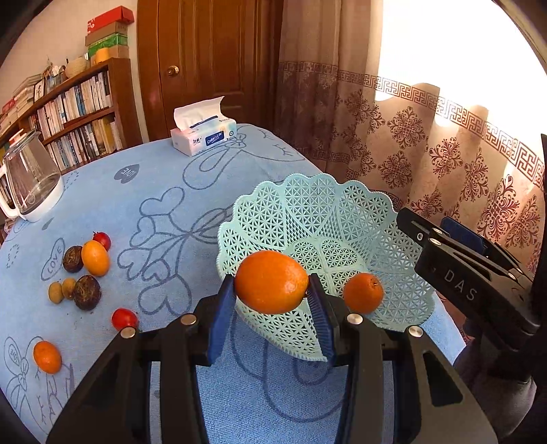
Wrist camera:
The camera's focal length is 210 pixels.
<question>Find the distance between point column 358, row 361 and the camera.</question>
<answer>Roughly 5 cm.</answer>
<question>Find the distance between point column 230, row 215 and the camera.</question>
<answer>Roughly 28 cm.</answer>
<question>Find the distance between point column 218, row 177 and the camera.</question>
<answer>Roughly 34 cm.</answer>
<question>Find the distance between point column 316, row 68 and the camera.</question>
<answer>Roughly 68 cm.</answer>
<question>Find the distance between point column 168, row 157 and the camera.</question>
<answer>Roughly 39 cm.</answer>
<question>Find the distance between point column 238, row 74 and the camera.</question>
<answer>Roughly 96 cm.</answer>
